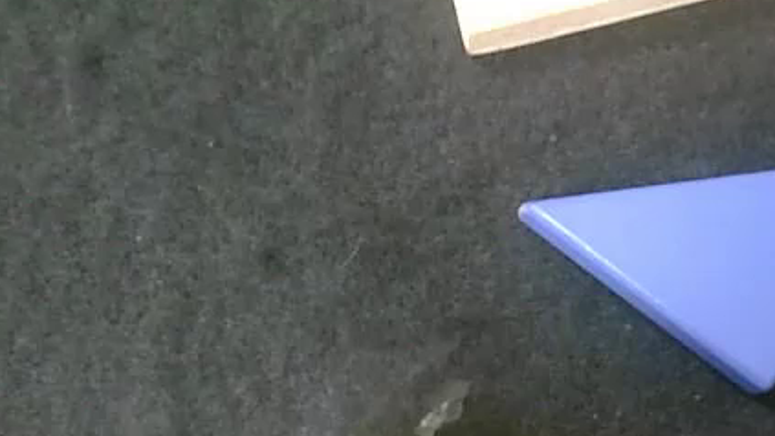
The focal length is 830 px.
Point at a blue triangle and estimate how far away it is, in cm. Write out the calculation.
Location: (752, 264)
Endpoints: (736, 174), (764, 392)
Size in the image = sqrt((764 - 736)^2 + (392 - 174)^2) = 220 px
Real size ≈ 3.5 cm
Distance from the camera = focal length * real size / size in the image = 830 * 3.5 / 220 = 13.2 cm
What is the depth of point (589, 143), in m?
0.14
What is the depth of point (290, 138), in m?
0.14
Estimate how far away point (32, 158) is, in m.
0.15
